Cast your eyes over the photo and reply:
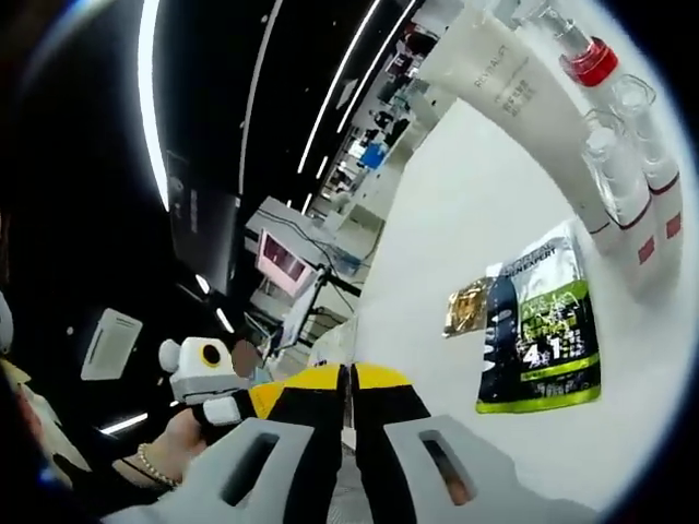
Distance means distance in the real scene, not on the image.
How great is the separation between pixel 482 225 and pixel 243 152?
3.735 meters

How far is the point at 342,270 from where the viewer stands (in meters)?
4.316

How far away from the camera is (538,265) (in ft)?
0.531

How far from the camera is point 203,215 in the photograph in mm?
659

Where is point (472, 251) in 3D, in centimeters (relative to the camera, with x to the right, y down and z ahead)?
(17.5, -1.5, 28.9)

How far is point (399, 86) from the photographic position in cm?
384.5

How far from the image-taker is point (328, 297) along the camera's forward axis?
182.3 cm

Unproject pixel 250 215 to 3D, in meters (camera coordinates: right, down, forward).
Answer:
(-2.237, -1.094, 4.991)

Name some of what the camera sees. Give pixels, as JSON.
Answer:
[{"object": "white tube", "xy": [508, 93]}]

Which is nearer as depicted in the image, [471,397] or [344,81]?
[471,397]

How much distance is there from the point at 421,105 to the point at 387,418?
7.527 ft

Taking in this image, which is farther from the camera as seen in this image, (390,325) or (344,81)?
(344,81)

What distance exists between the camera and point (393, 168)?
100.67 inches

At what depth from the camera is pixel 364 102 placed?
445.7cm

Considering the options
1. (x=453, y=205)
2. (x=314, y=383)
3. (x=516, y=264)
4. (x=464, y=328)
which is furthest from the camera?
(x=453, y=205)

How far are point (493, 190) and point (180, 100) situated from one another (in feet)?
8.907

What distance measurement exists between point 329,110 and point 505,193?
5570mm

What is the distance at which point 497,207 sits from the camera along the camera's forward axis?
0.271 meters
